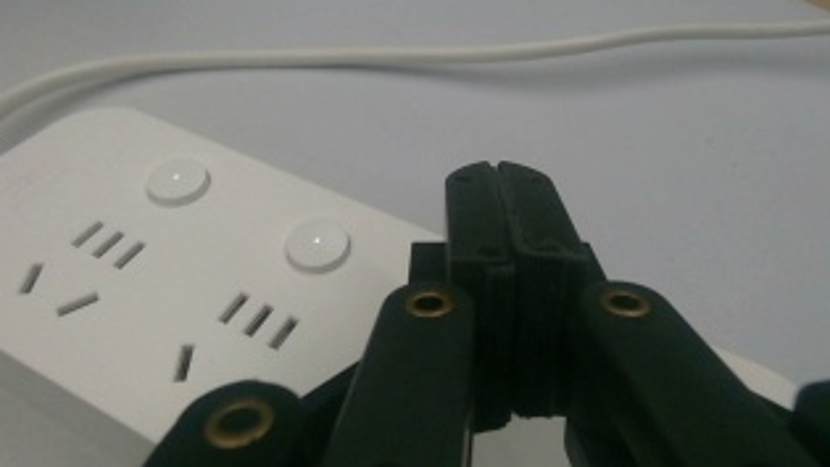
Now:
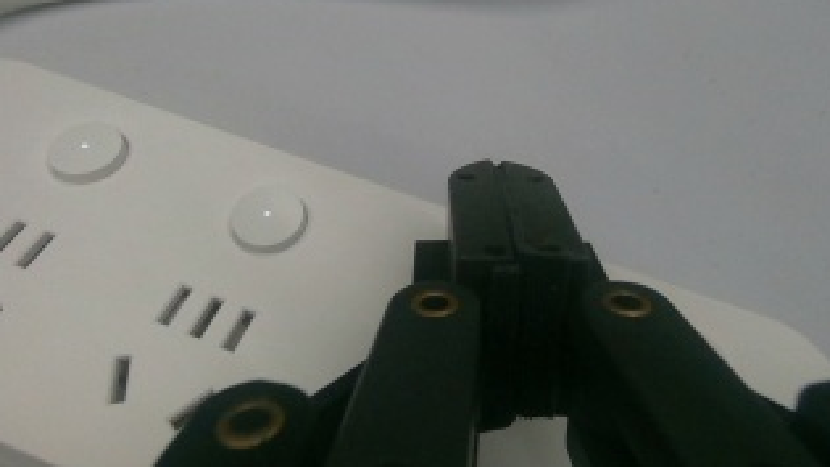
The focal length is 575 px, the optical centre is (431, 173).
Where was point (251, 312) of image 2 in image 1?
[295, 319]
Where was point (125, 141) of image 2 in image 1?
[207, 175]
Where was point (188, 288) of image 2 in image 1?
[246, 296]
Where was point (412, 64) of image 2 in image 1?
[453, 135]
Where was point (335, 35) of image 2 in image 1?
[388, 108]
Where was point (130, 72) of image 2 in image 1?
[212, 128]
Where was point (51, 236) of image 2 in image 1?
[142, 245]
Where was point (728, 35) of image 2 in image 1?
[751, 125]
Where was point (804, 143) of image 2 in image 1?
[822, 226]
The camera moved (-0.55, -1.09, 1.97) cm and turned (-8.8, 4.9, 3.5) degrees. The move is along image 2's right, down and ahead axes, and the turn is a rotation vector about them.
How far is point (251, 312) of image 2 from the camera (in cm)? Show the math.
In image 1: (295, 319)
Lens distortion: small
Corrected for the turn = (295, 319) rotated by (8.8, -4.9, -3.5) degrees = (253, 240)
Parallax in y = 240 - 312 = -72 px
Pixels from centre = 240 - 173 = 67 px
Depth = (focal length * move down - pixels from centre * move ahead) / parallax = (575 * (-1.09) - 67 * 1.97) / (-72) = (-626.75 - 131.99) / (-72) = -758.74 / (-72) = 10.5 cm
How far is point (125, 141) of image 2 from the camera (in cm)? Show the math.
In image 1: (207, 175)
Lens distortion: small
Corrected for the turn = (207, 175) rotated by (8.8, -4.9, -3.5) degrees = (143, 100)
Parallax in y = 100 - 141 = -41 px
Pixels from centre = 100 - 173 = -73 px
Depth = (focal length * move down - pixels from centre * move ahead) / parallax = (575 * (-1.09) - (-73) * 1.97) / (-41) = (-626.75 - (-143.81)) / (-41) = -482.94 / (-41) = 11.8 cm
